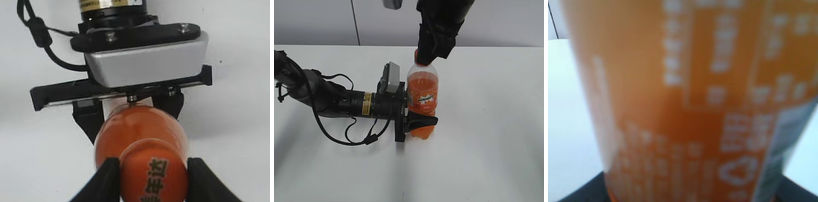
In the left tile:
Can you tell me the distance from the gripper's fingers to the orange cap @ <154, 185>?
0.014m
